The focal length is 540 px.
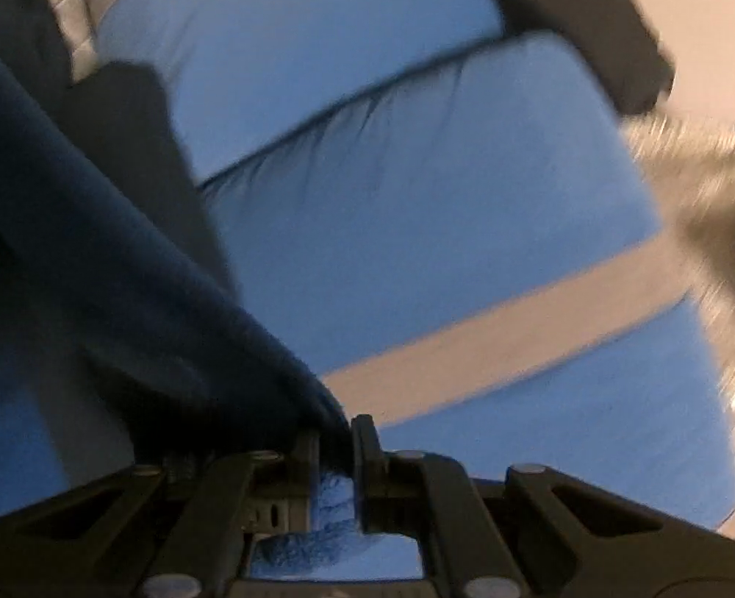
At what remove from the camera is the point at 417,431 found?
0.342 meters

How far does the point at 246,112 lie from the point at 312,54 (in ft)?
0.214

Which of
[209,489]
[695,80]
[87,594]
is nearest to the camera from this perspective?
[87,594]

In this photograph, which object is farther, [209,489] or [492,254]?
[492,254]

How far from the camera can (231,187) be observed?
381mm

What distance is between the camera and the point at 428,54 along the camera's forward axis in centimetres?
38.0

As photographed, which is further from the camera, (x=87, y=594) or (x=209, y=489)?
(x=209, y=489)

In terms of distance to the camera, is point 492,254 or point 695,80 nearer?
point 492,254

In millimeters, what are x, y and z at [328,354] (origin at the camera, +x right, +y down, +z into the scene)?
(-25, 36, 356)

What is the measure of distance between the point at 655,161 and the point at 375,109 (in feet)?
0.816

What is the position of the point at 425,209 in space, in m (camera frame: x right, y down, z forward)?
(0.037, -0.057, 0.343)

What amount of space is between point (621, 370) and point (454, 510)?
0.955 feet

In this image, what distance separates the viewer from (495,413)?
1.090 feet

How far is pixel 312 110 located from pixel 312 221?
9.1cm

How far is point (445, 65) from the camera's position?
1.157 ft

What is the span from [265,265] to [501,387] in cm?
17.5

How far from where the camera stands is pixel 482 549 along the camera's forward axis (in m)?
0.064

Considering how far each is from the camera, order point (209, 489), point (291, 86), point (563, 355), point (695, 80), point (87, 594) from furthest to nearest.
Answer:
point (695, 80)
point (291, 86)
point (563, 355)
point (209, 489)
point (87, 594)

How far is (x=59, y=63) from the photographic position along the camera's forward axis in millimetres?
359

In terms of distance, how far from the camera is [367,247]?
350 millimetres

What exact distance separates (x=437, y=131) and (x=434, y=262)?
8.7 centimetres

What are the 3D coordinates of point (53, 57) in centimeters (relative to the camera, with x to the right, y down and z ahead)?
(-24.8, -19.5, 35.4)

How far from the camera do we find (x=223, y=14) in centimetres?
35.8
